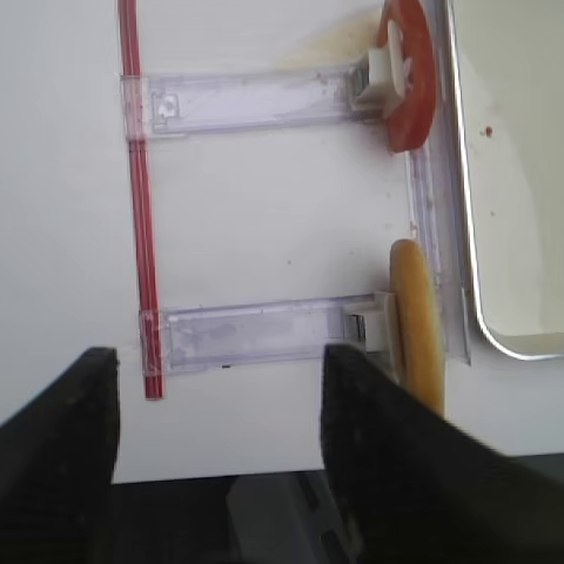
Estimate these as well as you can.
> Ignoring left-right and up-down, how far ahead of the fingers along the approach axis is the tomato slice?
19.3 cm.
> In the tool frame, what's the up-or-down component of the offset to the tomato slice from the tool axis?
2.6 cm up.
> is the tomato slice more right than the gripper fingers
Yes.
